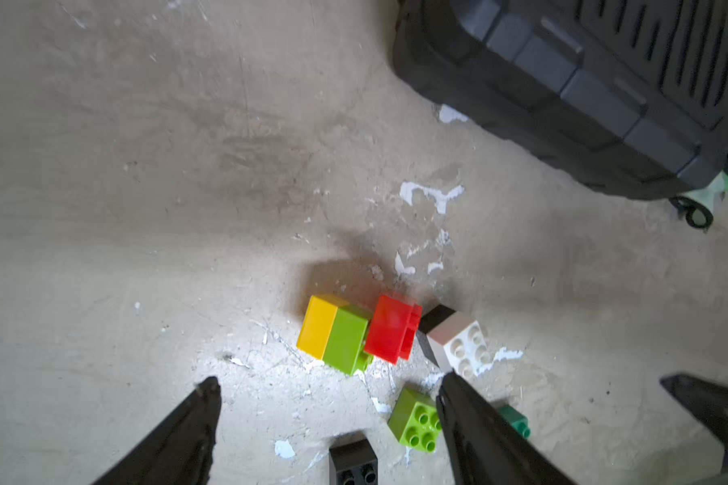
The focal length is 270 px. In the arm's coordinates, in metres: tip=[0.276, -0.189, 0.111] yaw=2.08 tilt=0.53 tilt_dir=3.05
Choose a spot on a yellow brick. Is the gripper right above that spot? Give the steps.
Yellow brick: pixel (324, 304)
Spot straight below the gripper: (292, 309)
Offset right in the picture ≈ 0.015 m
Offset up in the picture ≈ 0.010 m
Picture right, in the arm's axes = (cos(yaw), sin(yaw)) = (cos(2.08), sin(2.08)) = (-0.487, 0.873)
Picture up, in the arm's axes = (-sin(yaw), cos(yaw)) = (-0.873, -0.487)
Move = offset right · picture right + offset up · picture up = 0.015 · (-0.487, 0.873) + 0.010 · (-0.873, -0.487) = (-0.016, 0.008) m
Goal = tip + move = (0.276, -0.189) + (-0.016, 0.008) = (0.260, -0.181) m
Distance to move = √((-0.016)² + 0.008²) = 0.018 m
Lined up (within 0.02 m)? 0.018 < 0.02, so yes
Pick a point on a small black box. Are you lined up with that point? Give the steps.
Small black box: pixel (352, 458)
Spot straight below the gripper: (292, 309)
Offset right in the picture ≈ 0.040 m
Offset up in the picture ≈ -0.103 m
Picture right, in the arm's axes = (cos(yaw), sin(yaw)) = (cos(2.08), sin(2.08)) = (-0.487, 0.873)
Picture up, in the arm's axes = (-sin(yaw), cos(yaw)) = (-0.873, -0.487)
Move = offset right · picture right + offset up · picture up = 0.040 · (-0.487, 0.873) + (-0.103) · (-0.873, -0.487) = (0.070, 0.085) m
Goal = tip + move = (0.276, -0.189) + (0.070, 0.085) = (0.346, -0.104) m
Distance to move = √(0.070² + 0.085²) = 0.110 m
Lined up (within 0.02 m)? 0.110 ≥ 0.02, so no
